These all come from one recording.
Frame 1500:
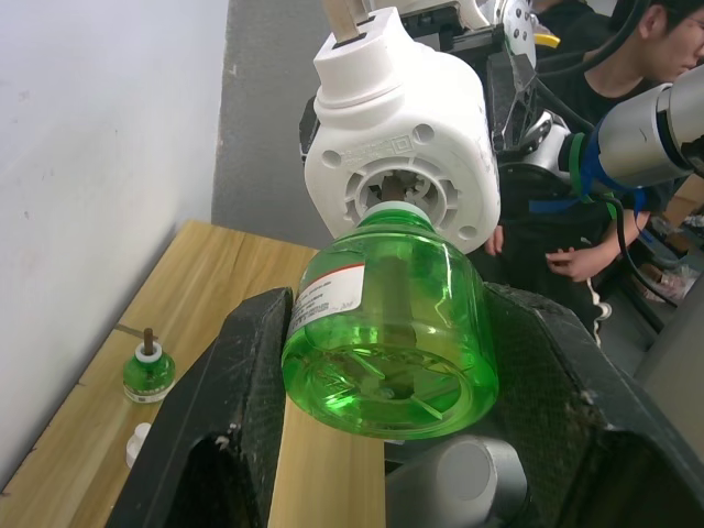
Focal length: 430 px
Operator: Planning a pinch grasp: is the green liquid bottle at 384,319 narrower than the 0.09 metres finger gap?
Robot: yes
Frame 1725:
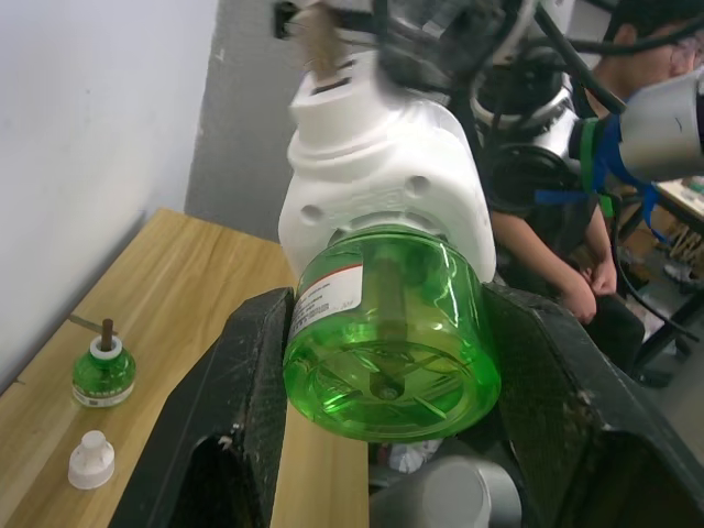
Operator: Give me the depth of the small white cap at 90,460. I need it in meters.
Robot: 0.298 metres
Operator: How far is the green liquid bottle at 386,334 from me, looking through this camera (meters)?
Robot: 0.076 metres
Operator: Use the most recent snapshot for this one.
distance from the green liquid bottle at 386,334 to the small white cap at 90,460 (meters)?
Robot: 0.319 metres
